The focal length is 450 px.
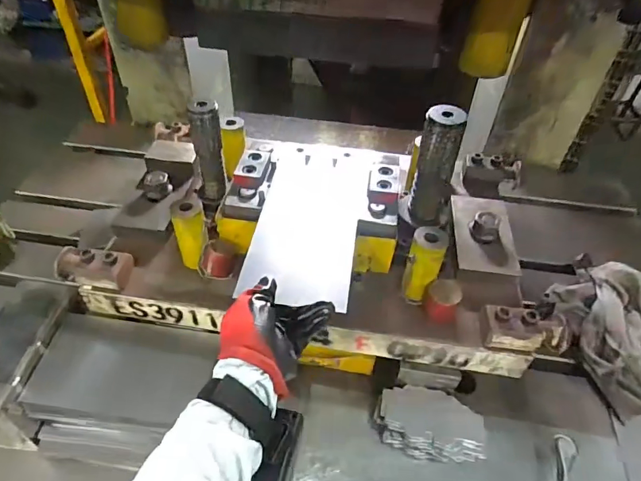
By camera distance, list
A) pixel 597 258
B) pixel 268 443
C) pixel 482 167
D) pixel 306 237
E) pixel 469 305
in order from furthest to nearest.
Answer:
pixel 597 258, pixel 482 167, pixel 469 305, pixel 306 237, pixel 268 443

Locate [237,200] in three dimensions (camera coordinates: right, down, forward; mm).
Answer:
(-108, -52, 585)

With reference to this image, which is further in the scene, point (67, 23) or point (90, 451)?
point (67, 23)

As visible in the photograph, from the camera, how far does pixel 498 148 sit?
101.6 centimetres

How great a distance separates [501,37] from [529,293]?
1.968 ft

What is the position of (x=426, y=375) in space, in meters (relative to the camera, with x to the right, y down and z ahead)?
(0.137, 0.174, 0.591)

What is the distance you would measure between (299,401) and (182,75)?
2.495 ft

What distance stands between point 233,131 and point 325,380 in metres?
0.405

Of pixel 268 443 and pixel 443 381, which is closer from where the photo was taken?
pixel 268 443

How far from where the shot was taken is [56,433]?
55.1cm

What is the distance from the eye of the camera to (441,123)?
0.531 metres

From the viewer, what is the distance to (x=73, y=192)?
99.7cm

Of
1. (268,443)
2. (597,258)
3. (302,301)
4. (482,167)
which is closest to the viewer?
(268,443)

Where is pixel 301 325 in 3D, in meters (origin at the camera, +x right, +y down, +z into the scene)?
(-0.019, 0.085, 0.454)

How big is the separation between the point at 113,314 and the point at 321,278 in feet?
1.001

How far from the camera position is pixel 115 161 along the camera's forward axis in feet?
3.429

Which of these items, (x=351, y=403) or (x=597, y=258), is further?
(x=597, y=258)

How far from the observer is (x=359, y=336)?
56.9cm

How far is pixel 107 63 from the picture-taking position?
118.6cm

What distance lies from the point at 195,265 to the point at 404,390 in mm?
314

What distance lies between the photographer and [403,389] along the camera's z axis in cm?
58.2

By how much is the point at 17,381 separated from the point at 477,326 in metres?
0.549

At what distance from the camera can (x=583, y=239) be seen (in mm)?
1031
